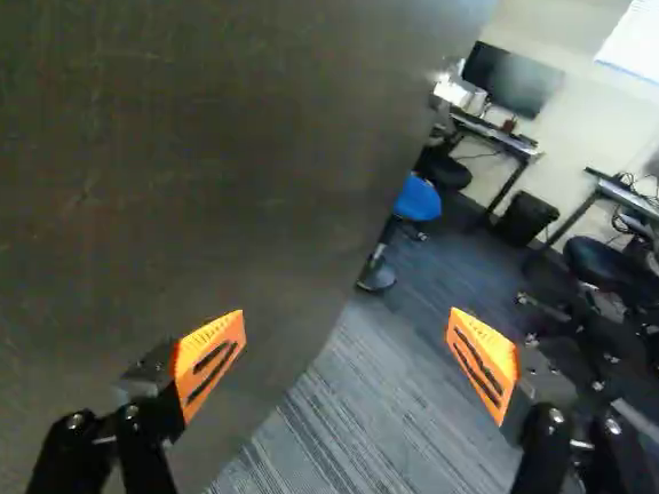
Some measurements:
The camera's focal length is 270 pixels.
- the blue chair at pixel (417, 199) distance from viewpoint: 1177 mm.
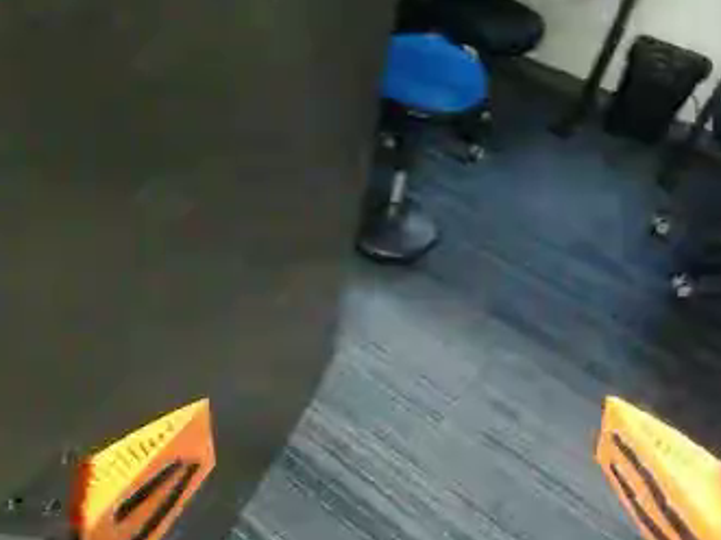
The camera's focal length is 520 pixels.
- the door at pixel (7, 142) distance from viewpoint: 271 mm.
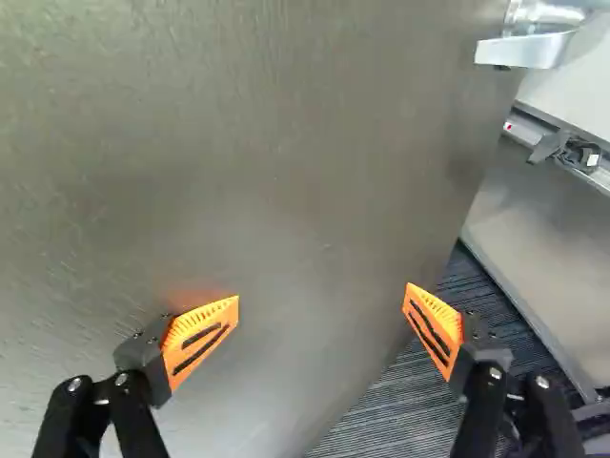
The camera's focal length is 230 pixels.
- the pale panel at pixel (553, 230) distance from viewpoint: 808 mm.
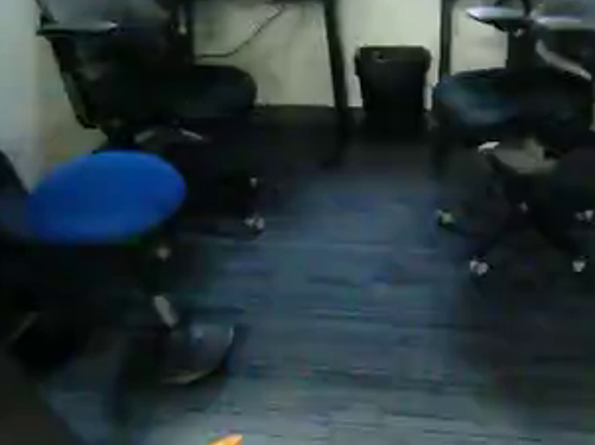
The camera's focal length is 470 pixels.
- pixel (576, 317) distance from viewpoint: 1320 mm.
